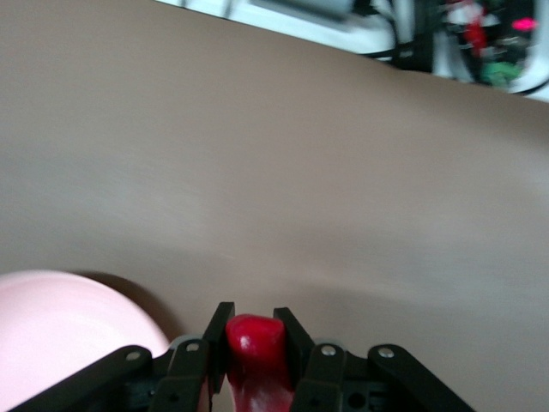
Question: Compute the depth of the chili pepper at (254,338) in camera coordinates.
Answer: 12.2 cm

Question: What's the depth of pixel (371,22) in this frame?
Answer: 29.8 cm

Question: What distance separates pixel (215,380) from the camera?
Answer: 12.6 cm

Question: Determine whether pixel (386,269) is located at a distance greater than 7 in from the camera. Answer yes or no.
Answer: yes

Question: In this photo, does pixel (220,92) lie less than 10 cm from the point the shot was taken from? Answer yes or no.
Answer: no

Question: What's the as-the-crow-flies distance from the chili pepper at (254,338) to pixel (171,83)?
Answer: 24.2 cm

